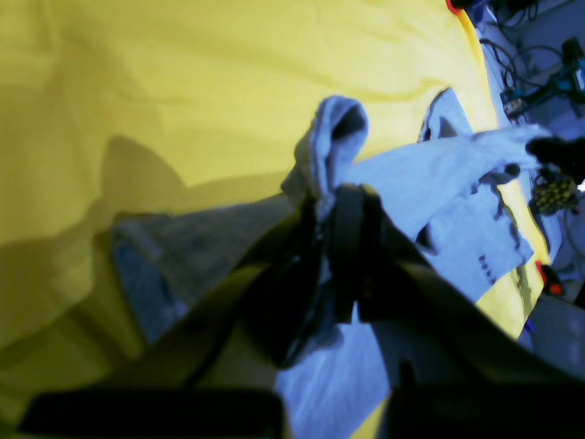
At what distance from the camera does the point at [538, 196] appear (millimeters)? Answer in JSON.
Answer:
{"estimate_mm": 883}
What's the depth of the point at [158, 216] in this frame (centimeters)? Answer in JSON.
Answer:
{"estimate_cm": 17.8}
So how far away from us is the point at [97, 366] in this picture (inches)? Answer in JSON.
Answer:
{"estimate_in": 5.8}
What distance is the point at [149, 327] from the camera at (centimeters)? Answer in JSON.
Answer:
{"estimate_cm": 15.9}
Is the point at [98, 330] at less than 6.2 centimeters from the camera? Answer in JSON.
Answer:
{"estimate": false}
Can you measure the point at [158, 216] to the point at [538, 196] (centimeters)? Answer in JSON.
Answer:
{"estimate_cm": 105.7}
